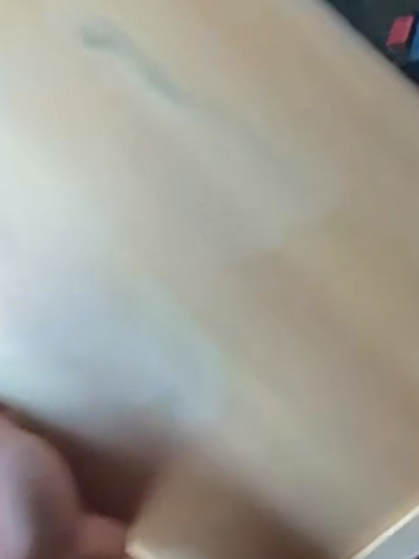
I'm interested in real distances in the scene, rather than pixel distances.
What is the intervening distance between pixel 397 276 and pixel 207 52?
0.434 ft

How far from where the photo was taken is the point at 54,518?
39.0 centimetres

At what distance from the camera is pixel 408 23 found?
0.738m

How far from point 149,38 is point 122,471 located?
22.4 centimetres

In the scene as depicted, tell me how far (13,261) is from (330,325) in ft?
0.553

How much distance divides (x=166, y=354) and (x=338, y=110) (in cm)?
14.9

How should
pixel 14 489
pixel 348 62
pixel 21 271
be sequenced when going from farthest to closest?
pixel 21 271 → pixel 14 489 → pixel 348 62

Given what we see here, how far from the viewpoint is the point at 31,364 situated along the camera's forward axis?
44.1 cm

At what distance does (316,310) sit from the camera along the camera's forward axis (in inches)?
15.16

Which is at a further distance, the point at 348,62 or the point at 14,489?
the point at 14,489

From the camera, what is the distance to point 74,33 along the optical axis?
384 mm

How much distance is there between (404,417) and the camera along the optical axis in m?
0.387

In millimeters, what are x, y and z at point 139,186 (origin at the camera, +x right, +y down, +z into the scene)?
(-34, -45, 403)

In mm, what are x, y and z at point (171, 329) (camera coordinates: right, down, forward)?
(-19, 25, 416)

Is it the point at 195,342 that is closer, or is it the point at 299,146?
the point at 299,146

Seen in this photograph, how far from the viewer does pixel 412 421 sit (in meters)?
0.386

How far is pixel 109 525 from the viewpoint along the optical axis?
1.331 feet

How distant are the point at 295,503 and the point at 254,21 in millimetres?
235

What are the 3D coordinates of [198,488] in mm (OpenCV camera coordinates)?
(-6, 112, 434)

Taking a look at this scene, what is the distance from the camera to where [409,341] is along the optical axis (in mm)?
373

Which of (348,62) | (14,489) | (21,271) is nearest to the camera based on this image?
(348,62)

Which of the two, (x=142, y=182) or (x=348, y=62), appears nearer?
(x=348, y=62)
